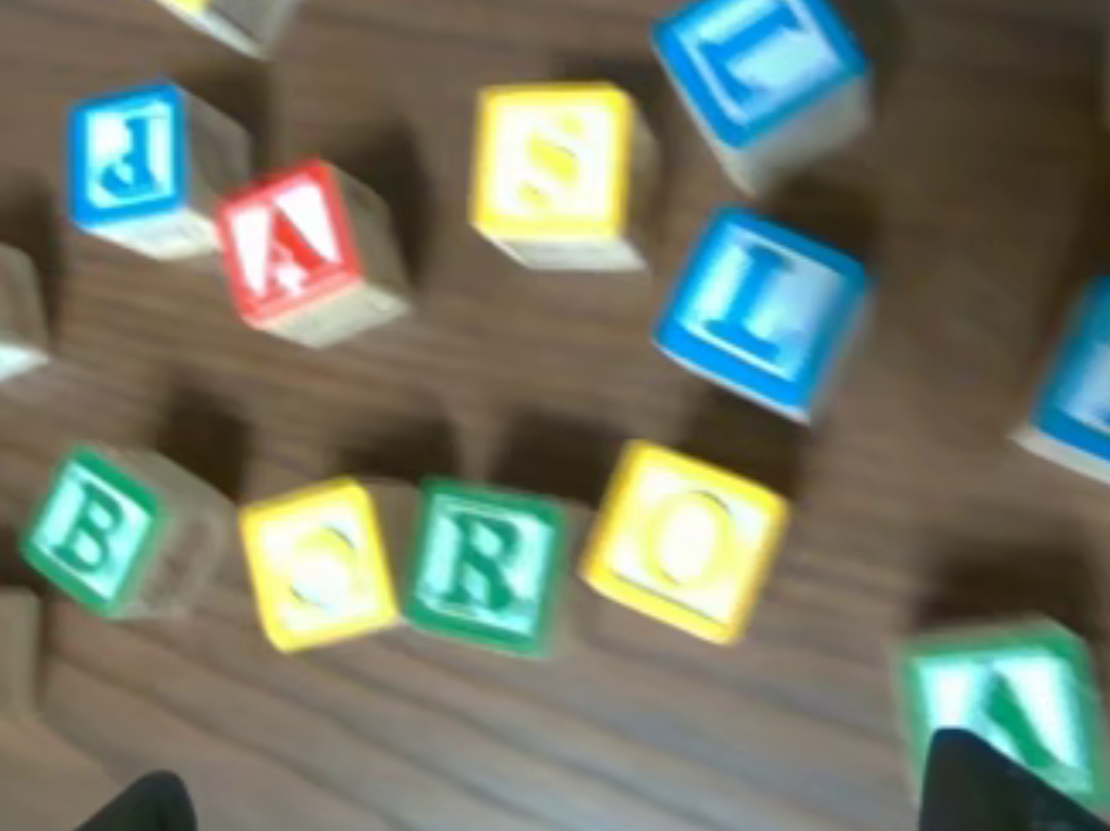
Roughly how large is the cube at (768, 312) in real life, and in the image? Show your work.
Physical size ~ 3.4 cm
Edges: (684, 270), (845, 351)
Size in the image = sqrt((845 - 684)**2 + (351 - 270)**2) = 180 px
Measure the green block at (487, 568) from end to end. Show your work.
Physical size ~ 3.0 cm
Edges: (474, 641), (501, 493)
Size in the image = sqrt((501 - 474)**2 + (641 - 493)**2) = 150 px
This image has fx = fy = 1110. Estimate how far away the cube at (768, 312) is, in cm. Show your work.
Depth = focal length * physical size / size in the image = 1110 * 3.4 / 180 = 21.0 cm
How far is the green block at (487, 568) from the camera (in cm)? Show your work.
Depth = focal length * physical size / size in the image = 1110 * 3.0 / 150 = 22.2 cm
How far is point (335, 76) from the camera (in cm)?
27.3
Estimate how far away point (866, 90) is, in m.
0.214
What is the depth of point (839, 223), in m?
0.233
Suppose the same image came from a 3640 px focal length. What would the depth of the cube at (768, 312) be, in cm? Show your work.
Depth = focal length * physical size / size in the image = 3640 * 3.4 / 180 = 68.8 cm
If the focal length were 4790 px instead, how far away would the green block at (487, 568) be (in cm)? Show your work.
Depth = focal length * physical size / size in the image = 4790 * 3.0 / 150 = 95.8 cm
